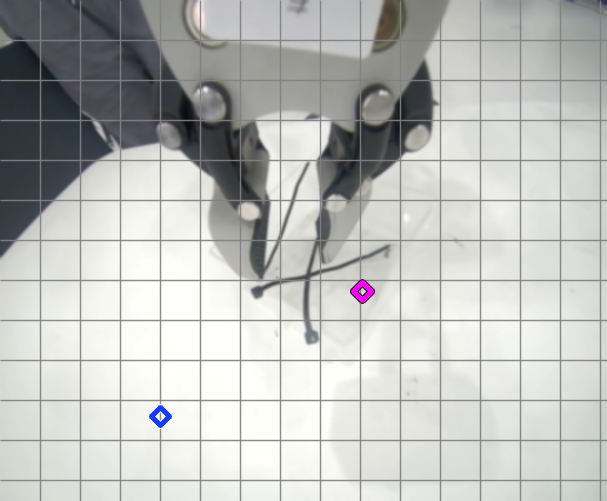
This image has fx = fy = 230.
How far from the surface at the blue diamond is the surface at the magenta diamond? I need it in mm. 137 millimeters
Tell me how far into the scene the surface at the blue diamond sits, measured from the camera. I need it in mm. 126 millimeters
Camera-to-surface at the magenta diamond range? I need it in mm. 140 millimeters
